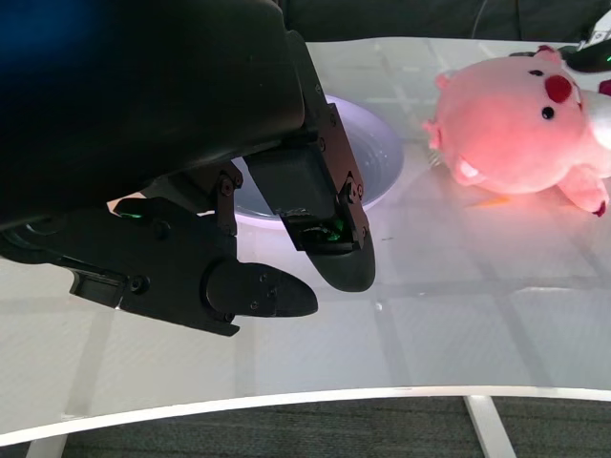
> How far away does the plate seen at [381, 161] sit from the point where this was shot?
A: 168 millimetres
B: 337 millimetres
B
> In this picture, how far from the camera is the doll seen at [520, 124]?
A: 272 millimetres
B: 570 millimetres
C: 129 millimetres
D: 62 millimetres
A
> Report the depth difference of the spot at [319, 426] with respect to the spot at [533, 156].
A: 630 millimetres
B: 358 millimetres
A
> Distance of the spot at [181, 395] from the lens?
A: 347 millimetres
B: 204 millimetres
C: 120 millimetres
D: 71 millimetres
B
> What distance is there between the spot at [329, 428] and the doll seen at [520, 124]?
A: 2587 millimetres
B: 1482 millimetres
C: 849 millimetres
C
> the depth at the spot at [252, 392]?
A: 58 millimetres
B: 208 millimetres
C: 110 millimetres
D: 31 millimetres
B
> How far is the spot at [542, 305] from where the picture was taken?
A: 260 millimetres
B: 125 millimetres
A
